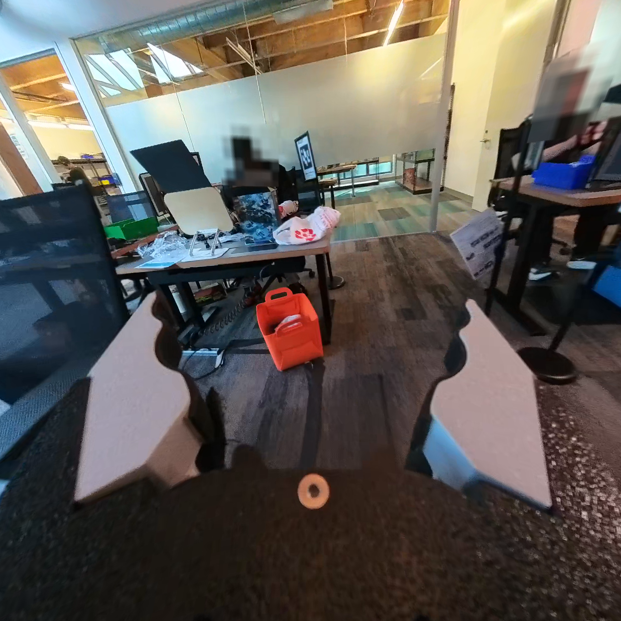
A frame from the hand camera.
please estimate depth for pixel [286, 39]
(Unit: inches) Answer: 127.2 in from the camera.
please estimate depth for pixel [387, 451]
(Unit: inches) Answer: 41.6 in from the camera.
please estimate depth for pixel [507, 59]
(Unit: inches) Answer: 117.8 in from the camera.
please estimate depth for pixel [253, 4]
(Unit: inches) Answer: 98.5 in from the camera.
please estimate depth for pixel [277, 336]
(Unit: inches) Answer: 55.1 in from the camera.
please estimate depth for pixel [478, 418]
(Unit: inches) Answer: 2.6 in from the camera.
